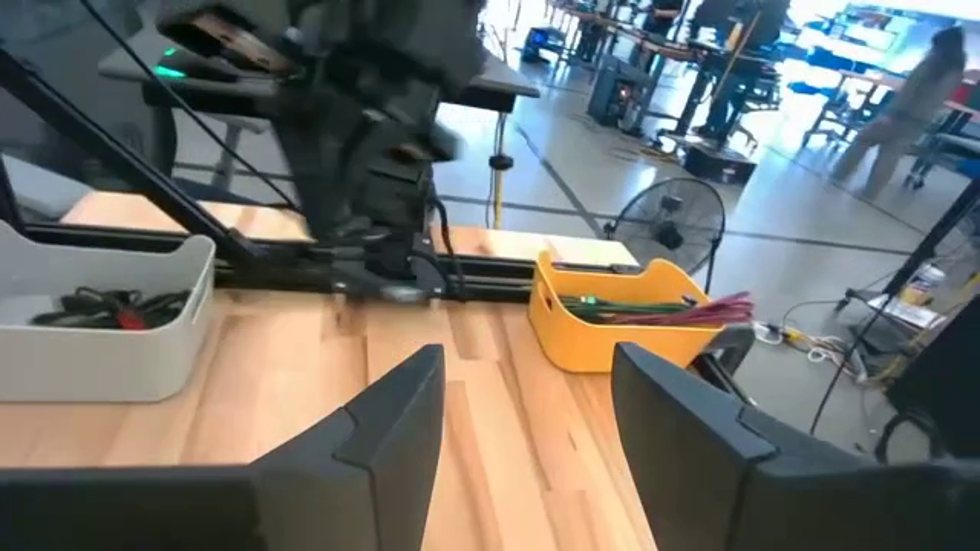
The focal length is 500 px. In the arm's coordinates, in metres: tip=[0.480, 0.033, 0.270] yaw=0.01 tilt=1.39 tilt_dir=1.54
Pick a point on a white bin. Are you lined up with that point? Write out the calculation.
White bin: pixel (63, 365)
Going straight down, the gripper lands: below the picture
Offset right in the picture ≈ -0.267 m
Offset up in the picture ≈ 0.182 m
Picture right, in the arm's axes = (cos(yaw), sin(yaw)) = (cos(0.01), sin(0.01)) = (1.000, 0.010)
Picture up, in the arm's axes = (-sin(yaw), cos(yaw)) = (-0.010, 1.000)
Move = offset right * picture right + offset up * picture up = -0.267 * (1.000, 0.010) + 0.182 * (-0.010, 1.000) = (-0.269, 0.179) m
Target = tip + move = (0.480, 0.033) + (-0.269, 0.179) = (0.211, 0.212) m
Distance to move = sqrt((-0.269)^2 + 0.179^2) = 0.323 m
Lined up (within 0.02 m)? 0.323 >= 0.02, so no
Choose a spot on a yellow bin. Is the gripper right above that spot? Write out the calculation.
Yellow bin: pixel (576, 342)
Going straight down, the gripper lands: below the picture
Offset right in the picture ≈ 0.134 m
Offset up in the picture ≈ 0.316 m
Picture right, in the arm's axes = (cos(yaw), sin(yaw)) = (cos(0.01), sin(0.01)) = (1.000, 0.010)
Picture up, in the arm's axes = (-sin(yaw), cos(yaw)) = (-0.010, 1.000)
Move = offset right * picture right + offset up * picture up = 0.134 * (1.000, 0.010) + 0.316 * (-0.010, 1.000) = (0.131, 0.317) m
Target = tip + move = (0.480, 0.033) + (0.131, 0.317) = (0.611, 0.350) m
Distance to move = sqrt(0.131^2 + 0.317^2) = 0.343 m
Lined up (within 0.02 m)? 0.343 >= 0.02, so no
